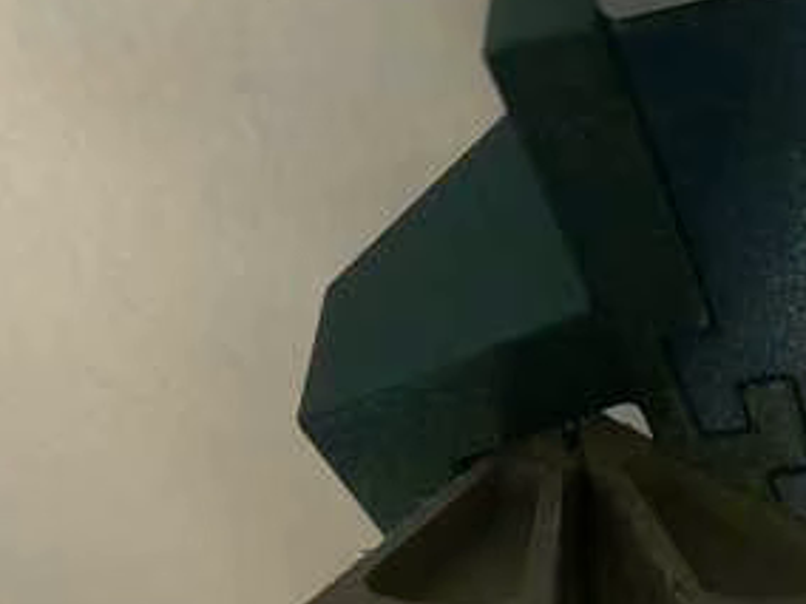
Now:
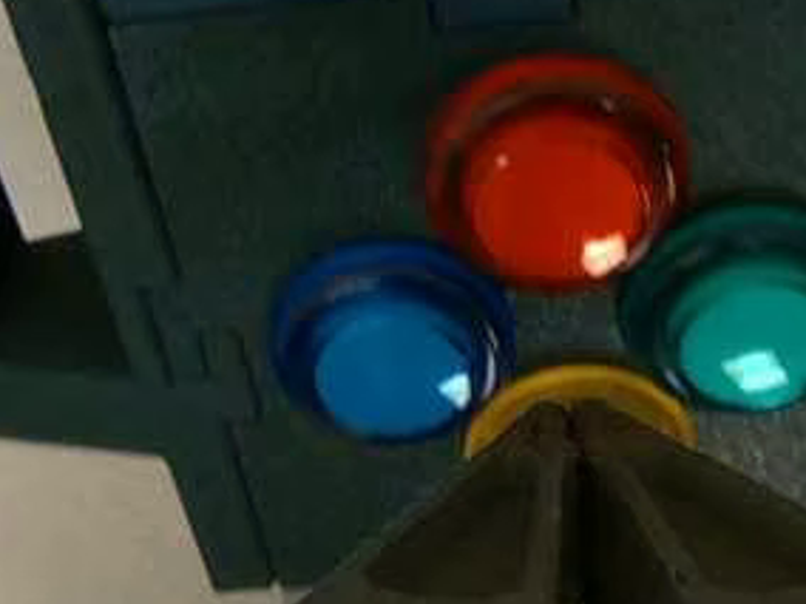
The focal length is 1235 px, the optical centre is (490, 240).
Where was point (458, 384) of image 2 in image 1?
out of view
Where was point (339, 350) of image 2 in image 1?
out of view
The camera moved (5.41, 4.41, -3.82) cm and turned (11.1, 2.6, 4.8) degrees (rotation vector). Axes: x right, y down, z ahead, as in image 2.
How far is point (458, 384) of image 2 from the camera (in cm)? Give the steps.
In image 1: out of view, so can't triangulate
Depth ≈ 16.2 cm
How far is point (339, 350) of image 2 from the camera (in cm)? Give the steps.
In image 1: out of view, so can't triangulate
Depth ≈ 15.8 cm
